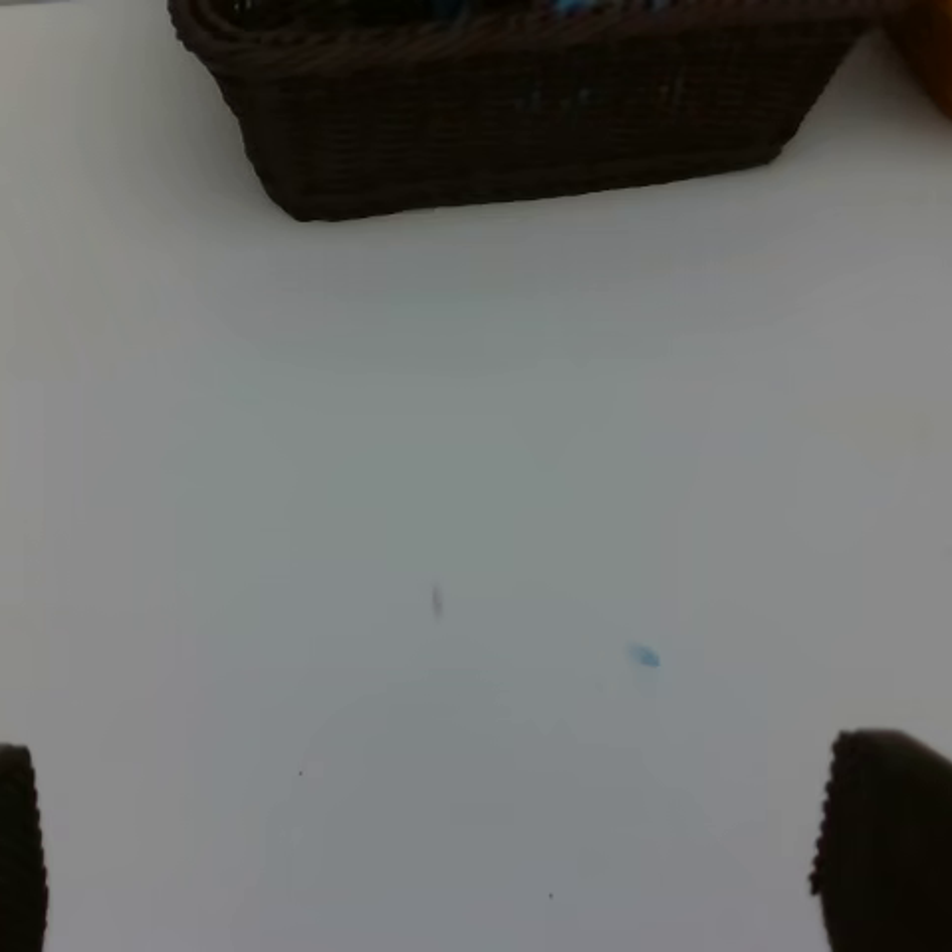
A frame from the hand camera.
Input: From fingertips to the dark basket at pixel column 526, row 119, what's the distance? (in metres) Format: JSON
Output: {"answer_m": 0.434}
